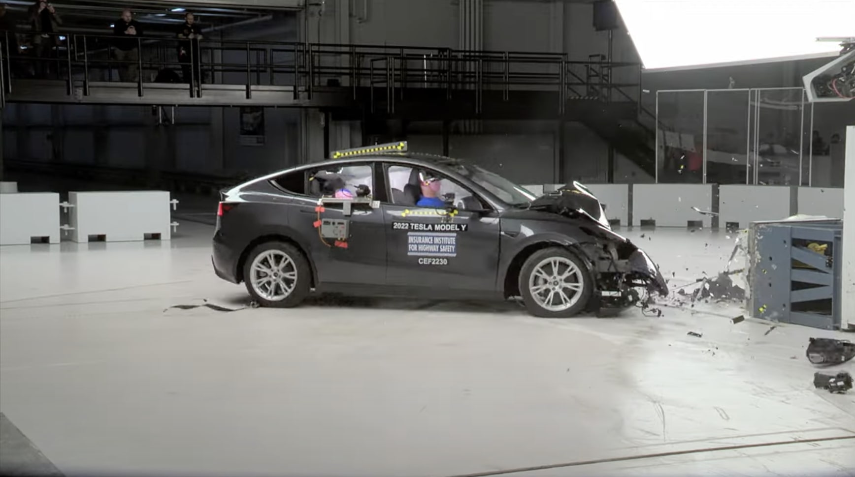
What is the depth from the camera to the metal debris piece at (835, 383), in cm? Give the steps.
Edges: (813, 382), (852, 382)
Real span across the view ~ 25.6 cm
Span in the image = 852 - 813 = 39 px
Focal length ~ 970 px
Distance from the camera = focal length * real span / span in the image = 970 * 25.6 / 39 = 636.7 cm
